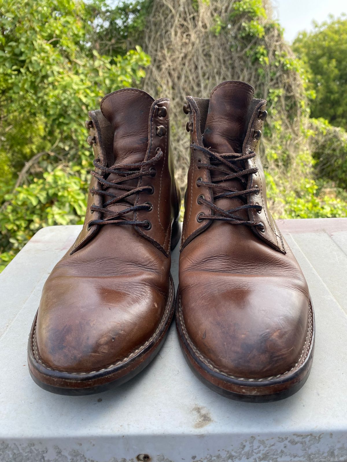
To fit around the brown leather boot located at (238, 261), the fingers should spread 10.1 cm.
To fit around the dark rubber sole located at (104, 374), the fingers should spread 10.0 cm.
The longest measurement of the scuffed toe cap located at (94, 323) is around 10.4 cm.
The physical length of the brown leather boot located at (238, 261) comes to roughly 28.7 cm.
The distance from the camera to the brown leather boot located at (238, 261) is 37.7 cm.
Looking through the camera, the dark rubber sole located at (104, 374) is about 30.4 cm away.
